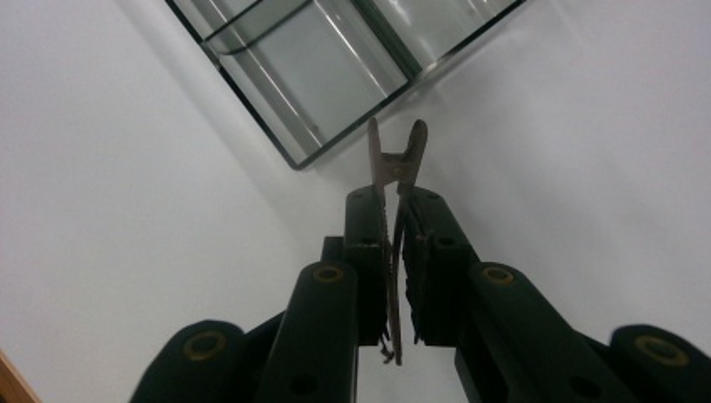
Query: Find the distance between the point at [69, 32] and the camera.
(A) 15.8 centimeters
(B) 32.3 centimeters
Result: A
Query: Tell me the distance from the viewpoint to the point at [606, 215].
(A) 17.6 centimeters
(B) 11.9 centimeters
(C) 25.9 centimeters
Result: A
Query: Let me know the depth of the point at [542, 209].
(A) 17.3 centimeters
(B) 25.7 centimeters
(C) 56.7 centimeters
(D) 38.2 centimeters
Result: A
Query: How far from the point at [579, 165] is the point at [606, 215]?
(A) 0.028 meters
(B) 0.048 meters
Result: A
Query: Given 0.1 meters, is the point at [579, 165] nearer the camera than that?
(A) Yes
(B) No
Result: B
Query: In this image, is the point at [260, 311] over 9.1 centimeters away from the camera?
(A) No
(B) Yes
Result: B
